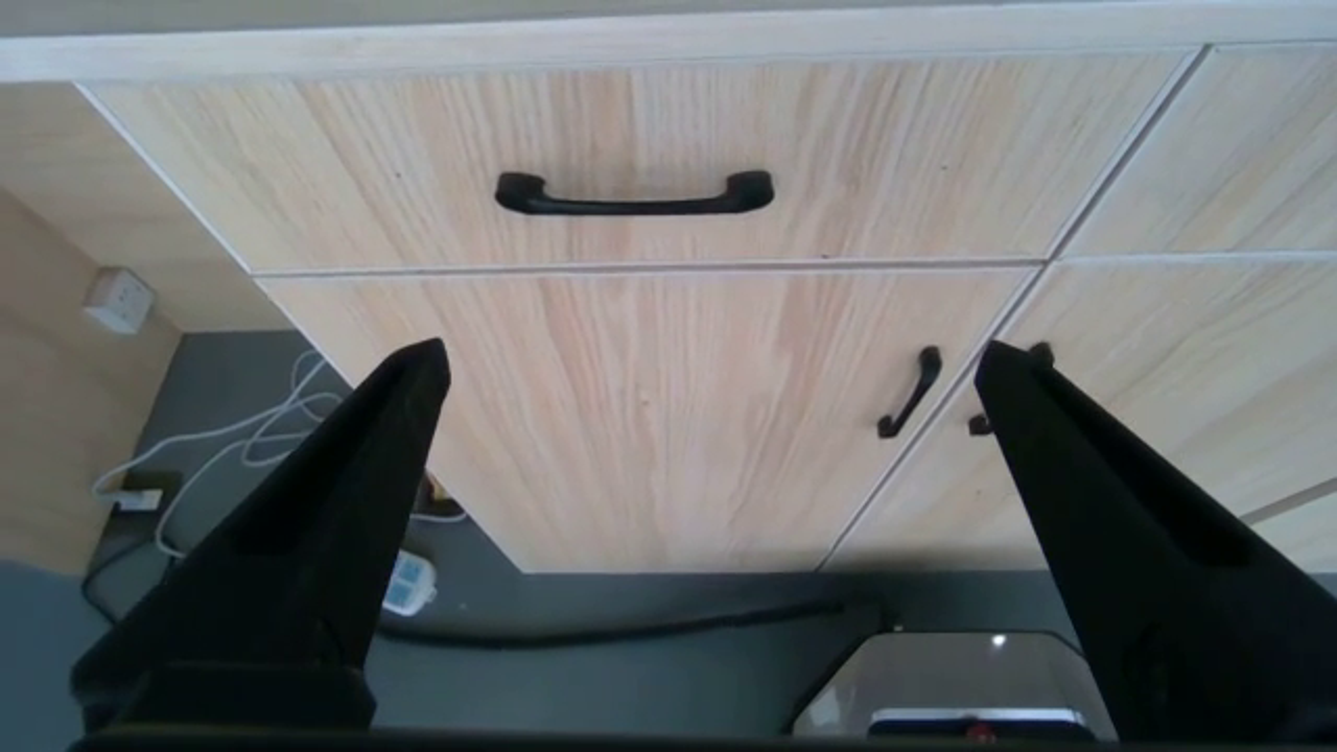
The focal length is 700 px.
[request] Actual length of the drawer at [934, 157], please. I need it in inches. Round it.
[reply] 17
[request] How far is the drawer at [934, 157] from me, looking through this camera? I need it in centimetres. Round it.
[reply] 31
